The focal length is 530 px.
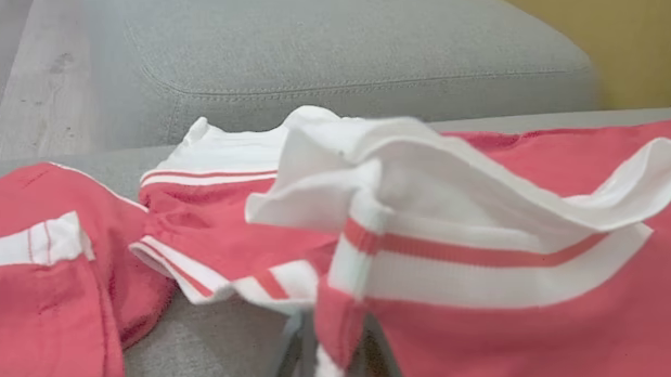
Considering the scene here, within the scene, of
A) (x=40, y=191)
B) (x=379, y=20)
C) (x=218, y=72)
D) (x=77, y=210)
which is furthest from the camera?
(x=379, y=20)

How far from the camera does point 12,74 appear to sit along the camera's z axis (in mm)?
1282

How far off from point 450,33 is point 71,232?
53.1cm

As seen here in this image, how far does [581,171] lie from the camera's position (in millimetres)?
303

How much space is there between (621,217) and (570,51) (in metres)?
0.597

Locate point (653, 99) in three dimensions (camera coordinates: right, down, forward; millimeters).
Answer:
(386, -108, 670)

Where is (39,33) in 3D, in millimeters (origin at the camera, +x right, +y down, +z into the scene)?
(-815, -423, 1519)

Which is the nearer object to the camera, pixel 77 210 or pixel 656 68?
pixel 77 210

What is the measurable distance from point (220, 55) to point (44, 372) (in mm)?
431

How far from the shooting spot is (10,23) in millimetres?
1570

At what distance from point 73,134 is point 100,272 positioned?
1010mm

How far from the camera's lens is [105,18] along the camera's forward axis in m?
0.697

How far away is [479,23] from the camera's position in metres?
0.655

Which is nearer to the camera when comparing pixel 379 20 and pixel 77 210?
pixel 77 210

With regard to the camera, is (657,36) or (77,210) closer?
(77,210)

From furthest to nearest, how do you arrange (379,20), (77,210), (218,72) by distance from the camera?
(379,20)
(218,72)
(77,210)

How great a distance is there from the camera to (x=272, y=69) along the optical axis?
1.700ft

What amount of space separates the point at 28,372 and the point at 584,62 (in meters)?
0.700

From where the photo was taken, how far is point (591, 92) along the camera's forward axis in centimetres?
67.8

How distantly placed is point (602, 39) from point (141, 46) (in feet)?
1.866

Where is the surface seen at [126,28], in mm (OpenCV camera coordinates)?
(-231, -174, 615)

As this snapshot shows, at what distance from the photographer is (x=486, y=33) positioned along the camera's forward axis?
2.114ft

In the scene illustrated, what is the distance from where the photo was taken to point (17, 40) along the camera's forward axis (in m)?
1.453
